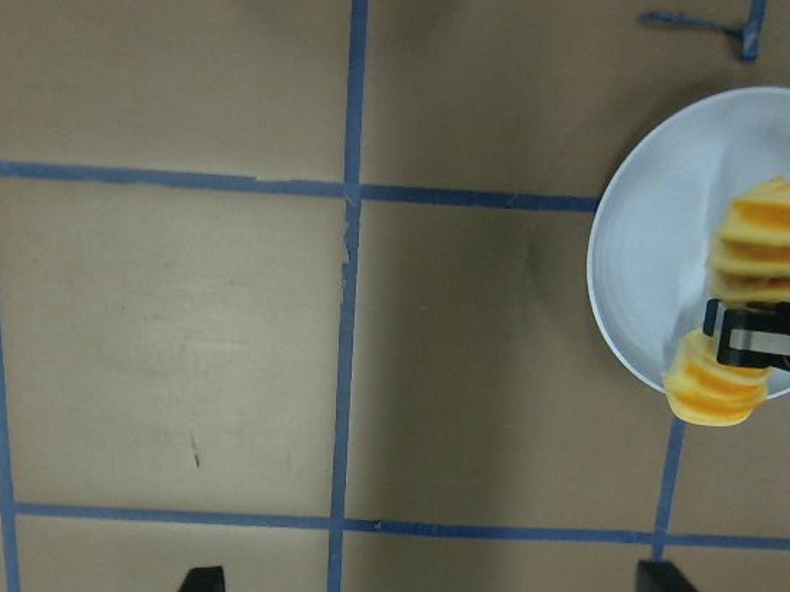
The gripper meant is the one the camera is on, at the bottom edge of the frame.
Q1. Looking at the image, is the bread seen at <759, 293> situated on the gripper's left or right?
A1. Right, no doubt.

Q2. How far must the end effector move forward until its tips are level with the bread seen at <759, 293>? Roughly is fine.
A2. Around 23 centimetres to go.

